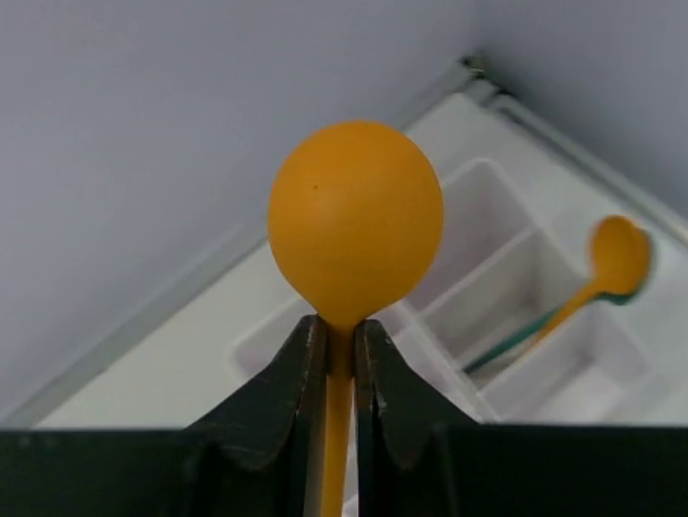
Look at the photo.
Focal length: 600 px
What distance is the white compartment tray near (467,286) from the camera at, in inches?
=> Its depth is about 13.9 in.
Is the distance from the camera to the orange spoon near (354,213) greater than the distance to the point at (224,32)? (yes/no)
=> No.
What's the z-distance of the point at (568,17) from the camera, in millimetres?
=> The depth is 461 mm.
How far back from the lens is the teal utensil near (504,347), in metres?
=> Estimated at 0.378 m.
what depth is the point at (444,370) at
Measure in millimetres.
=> It's 342 mm away.
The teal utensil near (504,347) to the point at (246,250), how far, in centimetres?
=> 25.5 cm
